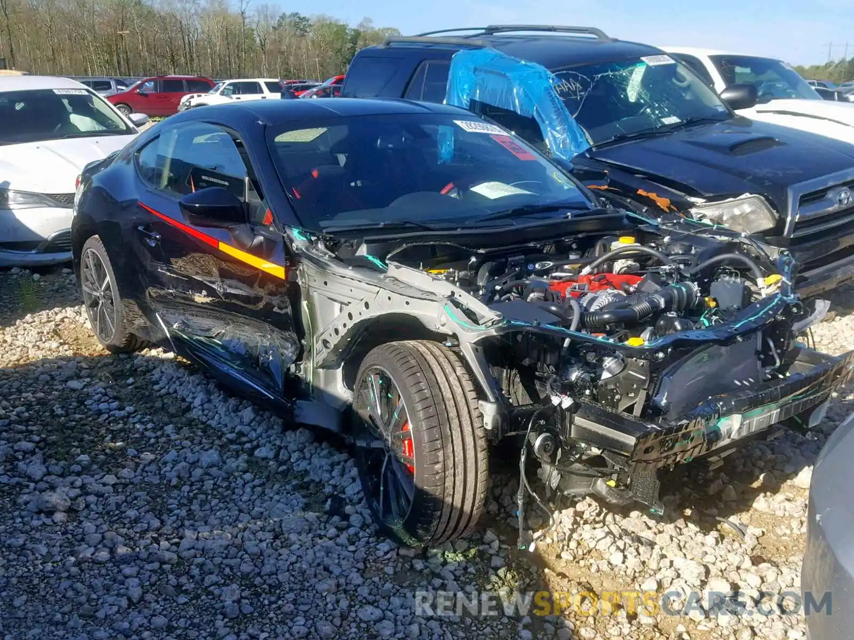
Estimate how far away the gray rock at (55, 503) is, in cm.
348.8
